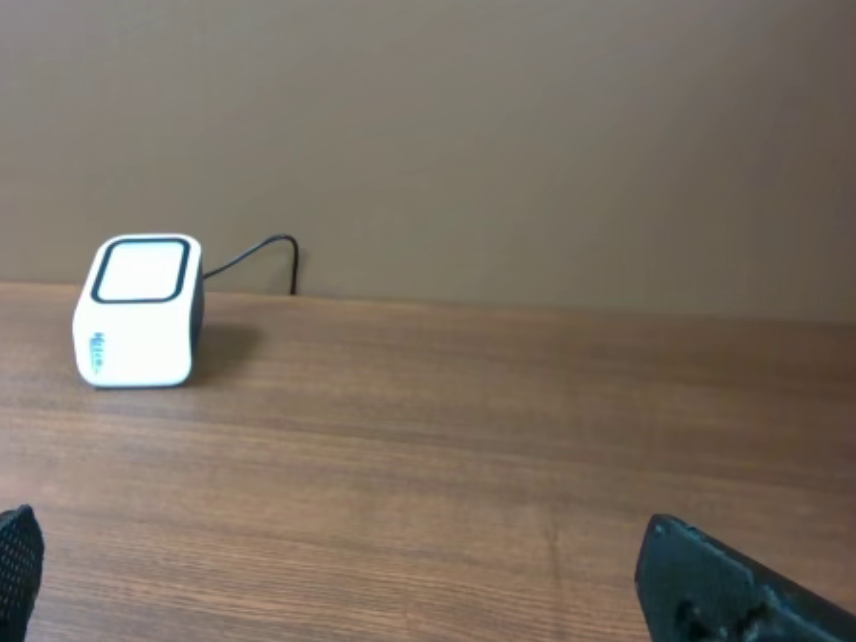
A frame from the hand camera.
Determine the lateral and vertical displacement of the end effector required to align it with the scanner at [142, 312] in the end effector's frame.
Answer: 15.2 cm left, 12.1 cm down.
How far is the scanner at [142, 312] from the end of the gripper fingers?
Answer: Roughly 40.5 cm.
